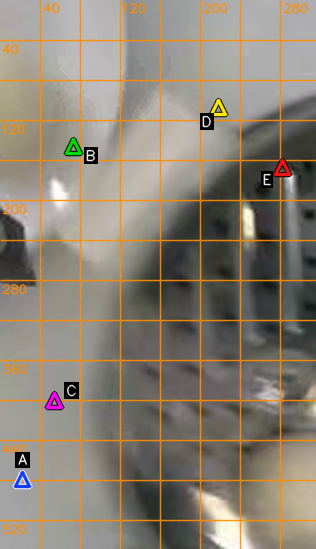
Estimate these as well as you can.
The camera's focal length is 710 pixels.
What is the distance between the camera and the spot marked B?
Around 497 millimeters
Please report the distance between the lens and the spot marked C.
Around 544 millimeters
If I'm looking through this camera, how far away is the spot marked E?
Around 370 millimeters
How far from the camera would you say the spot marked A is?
Around 556 millimeters
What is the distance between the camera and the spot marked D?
Around 507 millimeters
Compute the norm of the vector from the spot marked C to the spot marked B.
Around 190 millimeters
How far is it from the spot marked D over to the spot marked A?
Around 320 millimeters
